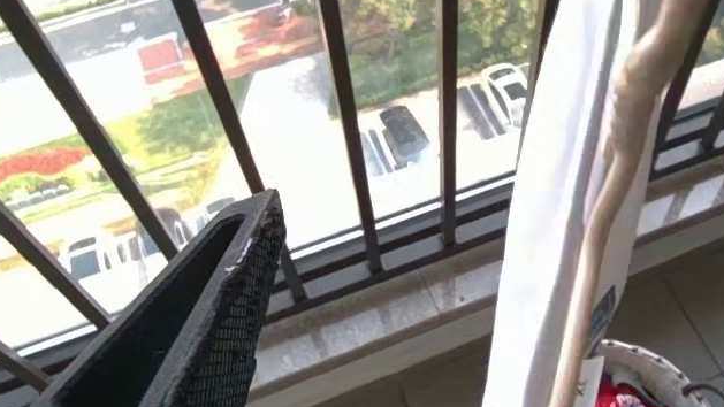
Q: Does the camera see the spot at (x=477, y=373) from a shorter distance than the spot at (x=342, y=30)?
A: No
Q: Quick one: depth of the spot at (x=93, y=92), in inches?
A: 27.7
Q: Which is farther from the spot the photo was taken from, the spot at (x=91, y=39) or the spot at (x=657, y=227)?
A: spot at (x=657, y=227)
